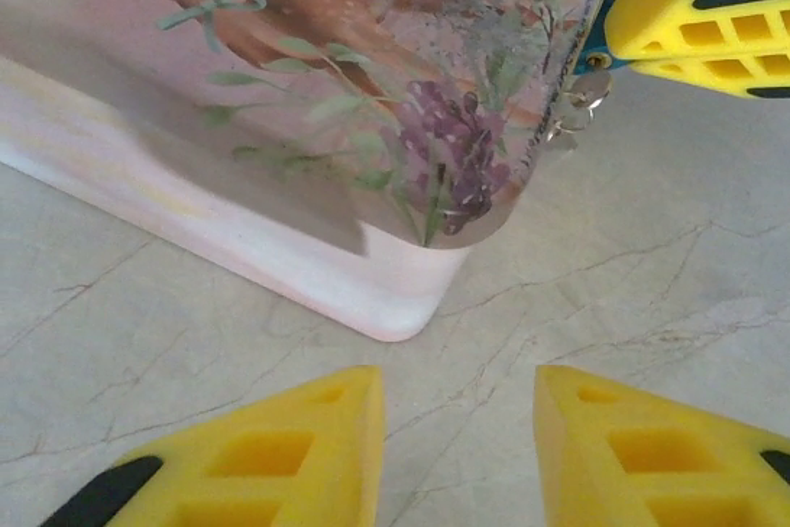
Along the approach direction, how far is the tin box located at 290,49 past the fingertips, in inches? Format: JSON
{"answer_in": 1.3}
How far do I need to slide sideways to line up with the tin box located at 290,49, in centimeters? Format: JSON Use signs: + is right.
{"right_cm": -3.0}
